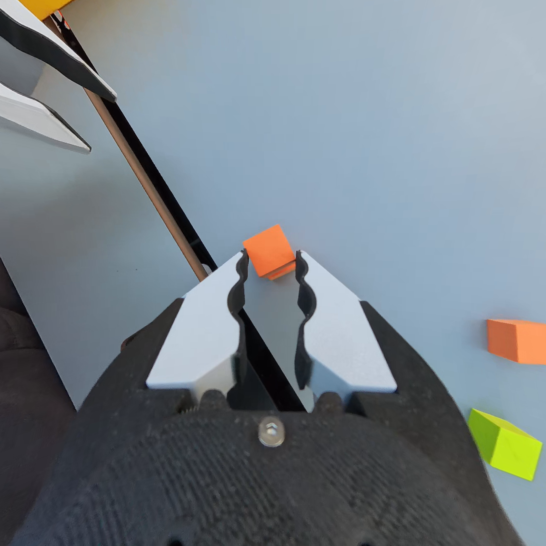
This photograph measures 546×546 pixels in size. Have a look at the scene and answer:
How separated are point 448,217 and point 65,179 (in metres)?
0.351

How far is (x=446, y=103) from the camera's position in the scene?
0.633ft

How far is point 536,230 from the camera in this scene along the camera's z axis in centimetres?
18.0

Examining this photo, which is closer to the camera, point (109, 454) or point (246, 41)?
point (109, 454)

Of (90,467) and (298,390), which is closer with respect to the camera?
(90,467)

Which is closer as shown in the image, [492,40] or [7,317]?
[492,40]

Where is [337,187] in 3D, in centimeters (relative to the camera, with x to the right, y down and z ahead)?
(5.5, -7.4, 19.8)

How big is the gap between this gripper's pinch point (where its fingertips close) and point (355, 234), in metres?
0.083

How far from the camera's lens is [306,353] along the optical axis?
72 millimetres

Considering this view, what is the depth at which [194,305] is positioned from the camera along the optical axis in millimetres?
90

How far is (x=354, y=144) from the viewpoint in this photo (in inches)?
7.83

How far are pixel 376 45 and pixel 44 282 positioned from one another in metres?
0.375

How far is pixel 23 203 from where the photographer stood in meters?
0.227

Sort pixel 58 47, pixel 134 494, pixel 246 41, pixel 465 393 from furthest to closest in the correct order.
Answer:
pixel 246 41 → pixel 465 393 → pixel 58 47 → pixel 134 494

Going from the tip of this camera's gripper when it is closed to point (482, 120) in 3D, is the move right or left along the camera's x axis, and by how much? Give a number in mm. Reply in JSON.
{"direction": "right", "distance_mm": 173}

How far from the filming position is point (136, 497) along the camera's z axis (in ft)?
0.135

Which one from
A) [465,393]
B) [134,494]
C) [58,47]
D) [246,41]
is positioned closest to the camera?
[134,494]

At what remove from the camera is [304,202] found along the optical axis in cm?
20.0

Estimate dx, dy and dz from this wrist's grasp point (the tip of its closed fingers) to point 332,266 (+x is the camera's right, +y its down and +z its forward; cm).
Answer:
(5.0, 0.9, 4.1)

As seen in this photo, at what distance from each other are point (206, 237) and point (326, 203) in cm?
11.0

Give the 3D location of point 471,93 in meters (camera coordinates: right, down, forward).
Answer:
(0.166, -0.150, 0.191)

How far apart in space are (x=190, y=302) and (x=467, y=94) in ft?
0.896

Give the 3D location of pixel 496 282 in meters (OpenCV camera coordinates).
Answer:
(0.176, 0.007, 0.180)

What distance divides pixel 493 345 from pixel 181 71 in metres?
0.358

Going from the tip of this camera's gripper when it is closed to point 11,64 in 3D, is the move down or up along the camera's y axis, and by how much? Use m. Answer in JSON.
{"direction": "up", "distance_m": 0.122}

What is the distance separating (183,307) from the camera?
0.089 meters

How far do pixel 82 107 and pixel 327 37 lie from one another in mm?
244
